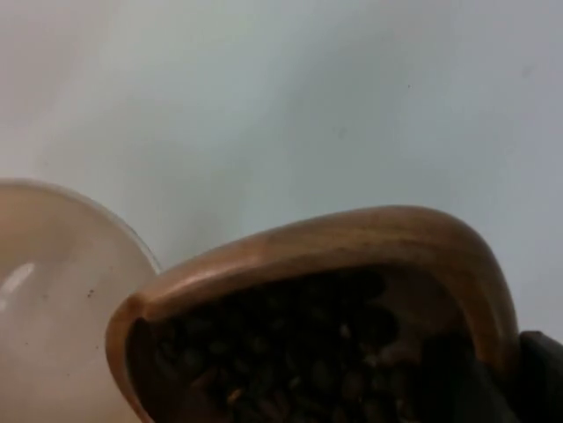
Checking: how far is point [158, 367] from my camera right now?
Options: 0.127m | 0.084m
0.127m

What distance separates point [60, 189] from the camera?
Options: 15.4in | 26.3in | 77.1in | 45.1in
15.4in

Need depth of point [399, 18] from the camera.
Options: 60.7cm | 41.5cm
41.5cm

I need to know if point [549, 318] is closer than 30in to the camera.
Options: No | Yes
Yes

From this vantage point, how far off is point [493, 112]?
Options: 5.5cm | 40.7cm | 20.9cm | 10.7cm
40.7cm

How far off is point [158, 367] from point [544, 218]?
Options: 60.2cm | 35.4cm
35.4cm

